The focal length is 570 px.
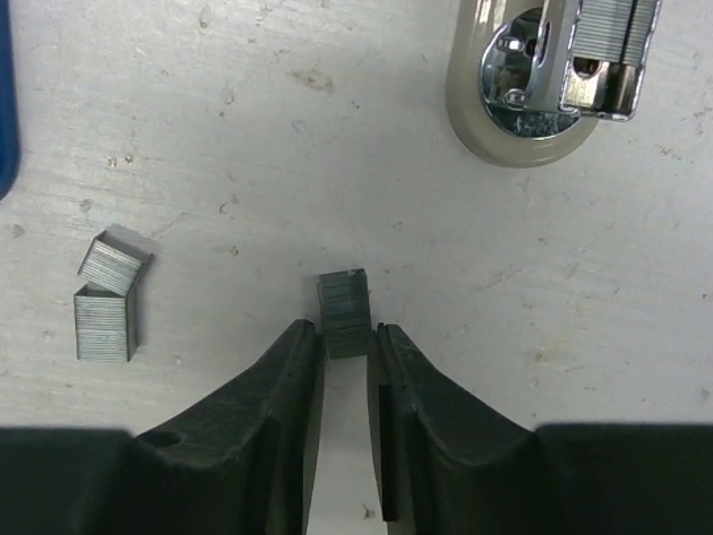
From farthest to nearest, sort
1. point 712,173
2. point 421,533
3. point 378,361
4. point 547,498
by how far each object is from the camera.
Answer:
point 712,173 > point 378,361 > point 421,533 > point 547,498

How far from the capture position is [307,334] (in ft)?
0.43

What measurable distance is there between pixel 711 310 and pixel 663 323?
0.047 ft

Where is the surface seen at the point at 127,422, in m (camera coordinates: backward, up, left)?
(-0.156, -0.042, 0.063)

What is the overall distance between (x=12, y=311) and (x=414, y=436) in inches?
4.54

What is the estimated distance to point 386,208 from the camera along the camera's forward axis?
143 millimetres

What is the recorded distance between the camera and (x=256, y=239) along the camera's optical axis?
14.2cm

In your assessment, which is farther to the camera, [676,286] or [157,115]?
[676,286]

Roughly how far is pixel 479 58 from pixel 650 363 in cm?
10.2

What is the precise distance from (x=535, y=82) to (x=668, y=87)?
0.165 ft

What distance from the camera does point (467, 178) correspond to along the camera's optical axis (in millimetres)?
142

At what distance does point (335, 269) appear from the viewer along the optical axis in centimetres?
14.7

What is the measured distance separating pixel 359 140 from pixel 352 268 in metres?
0.03

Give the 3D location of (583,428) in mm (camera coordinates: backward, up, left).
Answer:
(-34, -10, -14)

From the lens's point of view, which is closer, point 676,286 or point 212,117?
point 212,117

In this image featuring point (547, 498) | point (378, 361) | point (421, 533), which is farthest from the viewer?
point (378, 361)

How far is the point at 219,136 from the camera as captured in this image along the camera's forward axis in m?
0.13

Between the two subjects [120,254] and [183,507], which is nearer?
[183,507]

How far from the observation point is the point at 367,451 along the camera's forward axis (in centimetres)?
16.6

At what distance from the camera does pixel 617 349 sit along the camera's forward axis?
163 millimetres

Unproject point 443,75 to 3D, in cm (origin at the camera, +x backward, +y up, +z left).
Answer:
(-13.4, 4.5, -2.0)

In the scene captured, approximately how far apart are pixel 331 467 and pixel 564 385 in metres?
0.07

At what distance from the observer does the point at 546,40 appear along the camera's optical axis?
10.9cm
